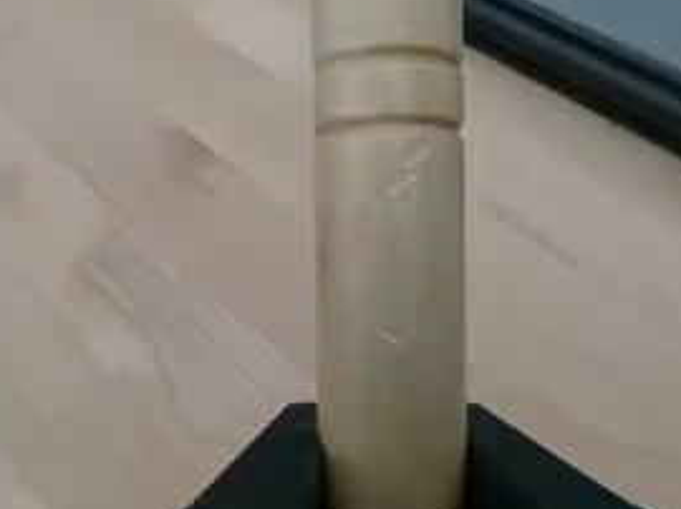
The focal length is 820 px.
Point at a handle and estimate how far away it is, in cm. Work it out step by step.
Position in the image: (389, 432)
Edge pixels: (316, 306), (465, 305)
Size in pixels = sqrt((465 - 316)^2 + (306 - 305)^2) = 149 px
Real size: about 1.7 cm
Depth = focal length * real size / size in pixels = 820 * 1.7 / 149 = 9.4 cm
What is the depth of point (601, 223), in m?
0.295
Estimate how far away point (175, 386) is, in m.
0.289
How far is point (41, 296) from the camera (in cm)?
32.2
